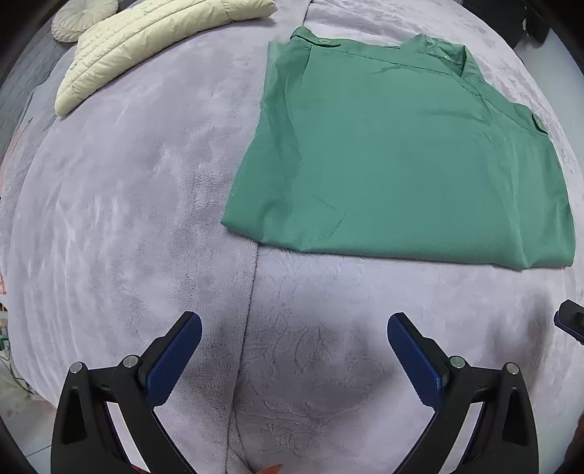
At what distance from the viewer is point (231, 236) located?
21.5cm

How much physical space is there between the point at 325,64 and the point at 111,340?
48.4 centimetres

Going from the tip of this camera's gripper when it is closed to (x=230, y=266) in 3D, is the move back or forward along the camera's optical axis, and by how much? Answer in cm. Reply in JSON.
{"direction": "forward", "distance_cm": 7.9}

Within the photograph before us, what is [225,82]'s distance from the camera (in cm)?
25.0

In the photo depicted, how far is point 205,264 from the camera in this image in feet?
0.69

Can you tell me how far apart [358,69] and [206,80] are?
230 mm

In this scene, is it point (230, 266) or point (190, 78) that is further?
point (190, 78)

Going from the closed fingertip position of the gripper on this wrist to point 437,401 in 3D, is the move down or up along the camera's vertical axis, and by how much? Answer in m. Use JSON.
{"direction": "down", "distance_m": 0.018}

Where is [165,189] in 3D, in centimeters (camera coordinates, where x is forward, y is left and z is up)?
(22.5, 15.0, 6.9)

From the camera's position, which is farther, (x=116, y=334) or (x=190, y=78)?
(x=190, y=78)

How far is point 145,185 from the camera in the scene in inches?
8.93

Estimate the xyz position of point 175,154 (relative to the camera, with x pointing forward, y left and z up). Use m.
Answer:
(0.232, 0.146, 0.116)

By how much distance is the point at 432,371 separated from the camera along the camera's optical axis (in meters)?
0.06

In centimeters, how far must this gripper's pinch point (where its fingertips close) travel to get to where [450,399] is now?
10.0

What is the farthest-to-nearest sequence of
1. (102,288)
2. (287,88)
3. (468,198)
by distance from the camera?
(287,88) > (102,288) > (468,198)

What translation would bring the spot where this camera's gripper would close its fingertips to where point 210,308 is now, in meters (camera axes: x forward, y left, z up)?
(0.071, 0.080, -0.023)

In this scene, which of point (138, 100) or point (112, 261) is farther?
point (138, 100)

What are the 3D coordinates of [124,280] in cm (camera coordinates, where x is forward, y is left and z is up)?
(20.8, 19.9, -3.7)

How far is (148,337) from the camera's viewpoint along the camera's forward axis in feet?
0.63

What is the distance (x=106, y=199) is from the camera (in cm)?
22.7

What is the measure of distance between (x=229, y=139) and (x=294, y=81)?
128 mm

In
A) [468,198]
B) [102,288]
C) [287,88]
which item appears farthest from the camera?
[287,88]

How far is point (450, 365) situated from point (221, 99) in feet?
1.13

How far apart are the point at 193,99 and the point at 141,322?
300 millimetres

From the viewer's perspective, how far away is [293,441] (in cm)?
16.6

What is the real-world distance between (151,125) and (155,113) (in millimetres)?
24

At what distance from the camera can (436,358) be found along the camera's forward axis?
6.7 centimetres
